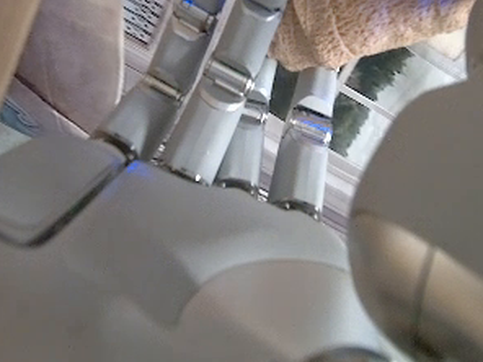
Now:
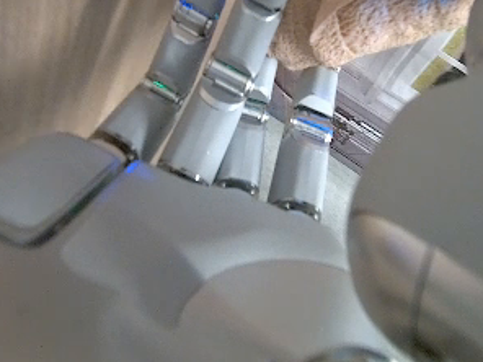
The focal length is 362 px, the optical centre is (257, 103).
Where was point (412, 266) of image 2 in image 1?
moved
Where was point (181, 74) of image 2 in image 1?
moved
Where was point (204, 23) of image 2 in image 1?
moved
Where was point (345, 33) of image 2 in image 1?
moved
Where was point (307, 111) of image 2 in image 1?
moved
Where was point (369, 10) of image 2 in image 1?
moved
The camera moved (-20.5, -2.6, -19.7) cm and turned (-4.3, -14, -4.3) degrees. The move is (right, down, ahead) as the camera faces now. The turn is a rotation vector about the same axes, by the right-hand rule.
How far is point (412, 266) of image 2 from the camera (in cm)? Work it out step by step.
Same point in image 1: it moved, so can't triangulate
Depth: about 4.6 cm
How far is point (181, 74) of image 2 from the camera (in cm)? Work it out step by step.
Same point in image 1: it moved, so can't triangulate
Depth: about 11.2 cm
